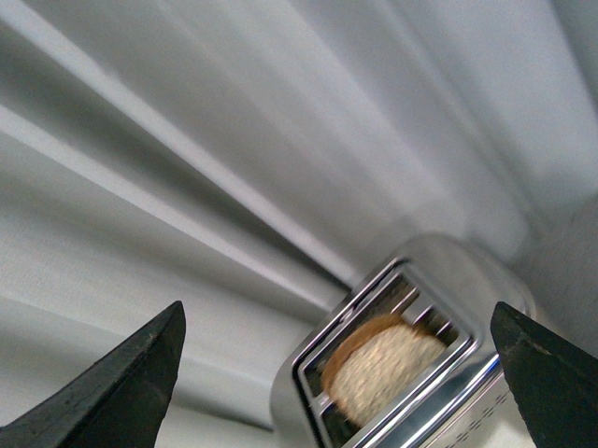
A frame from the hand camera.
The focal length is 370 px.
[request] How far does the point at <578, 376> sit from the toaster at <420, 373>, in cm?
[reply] 23
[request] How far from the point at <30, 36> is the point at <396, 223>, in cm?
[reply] 39
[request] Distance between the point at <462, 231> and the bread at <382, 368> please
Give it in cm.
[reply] 23
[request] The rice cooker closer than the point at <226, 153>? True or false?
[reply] Not visible
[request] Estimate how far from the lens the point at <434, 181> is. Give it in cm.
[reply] 41
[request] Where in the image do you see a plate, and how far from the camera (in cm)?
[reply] Not in this picture
